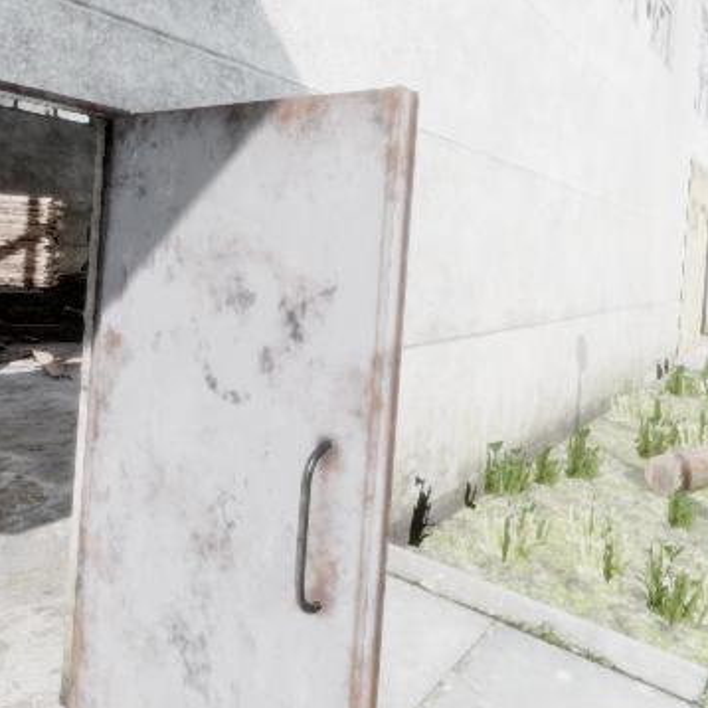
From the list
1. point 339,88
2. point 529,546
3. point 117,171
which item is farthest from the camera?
point 529,546

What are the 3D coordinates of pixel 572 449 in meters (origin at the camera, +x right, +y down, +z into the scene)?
(1.88, 0.78, 5.56)

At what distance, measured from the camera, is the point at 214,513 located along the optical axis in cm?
194

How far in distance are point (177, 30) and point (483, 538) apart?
142 inches

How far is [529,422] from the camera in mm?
5849

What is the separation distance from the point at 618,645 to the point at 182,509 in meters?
2.25

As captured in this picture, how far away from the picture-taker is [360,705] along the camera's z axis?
169 cm

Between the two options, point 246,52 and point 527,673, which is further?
point 527,673

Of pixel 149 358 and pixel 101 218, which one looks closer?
pixel 149 358

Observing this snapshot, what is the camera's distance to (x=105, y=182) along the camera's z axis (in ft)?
7.26

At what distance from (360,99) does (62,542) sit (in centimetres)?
332

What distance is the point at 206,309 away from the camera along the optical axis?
189cm

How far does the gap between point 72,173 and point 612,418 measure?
1691 centimetres

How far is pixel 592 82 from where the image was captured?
619cm

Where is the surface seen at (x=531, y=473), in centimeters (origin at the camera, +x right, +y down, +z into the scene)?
(156, 100, 573)

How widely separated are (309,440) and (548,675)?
212 cm

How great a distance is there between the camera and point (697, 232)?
41.4 feet

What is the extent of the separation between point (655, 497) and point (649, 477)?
17cm

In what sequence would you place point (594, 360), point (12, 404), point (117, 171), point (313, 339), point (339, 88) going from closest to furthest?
point (313, 339) < point (117, 171) < point (339, 88) < point (12, 404) < point (594, 360)

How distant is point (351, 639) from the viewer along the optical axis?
1680 mm

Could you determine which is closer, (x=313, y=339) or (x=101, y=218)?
(x=313, y=339)

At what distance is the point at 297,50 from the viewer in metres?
2.73

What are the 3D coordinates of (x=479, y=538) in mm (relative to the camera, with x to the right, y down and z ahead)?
(840, 1181, 4429)
